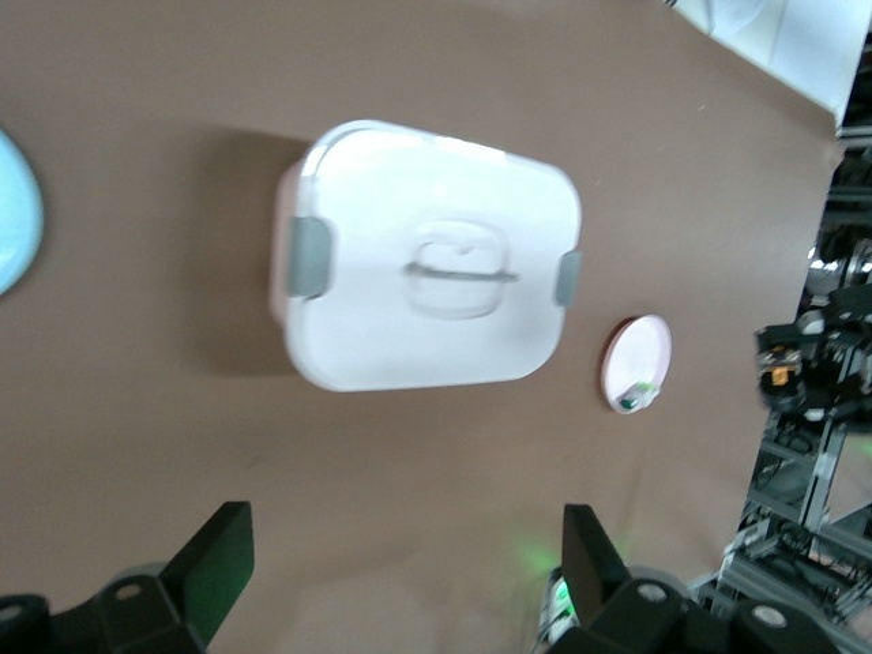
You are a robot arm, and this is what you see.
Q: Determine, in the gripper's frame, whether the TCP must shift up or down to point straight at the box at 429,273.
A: up
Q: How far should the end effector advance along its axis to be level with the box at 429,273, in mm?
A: around 348 mm
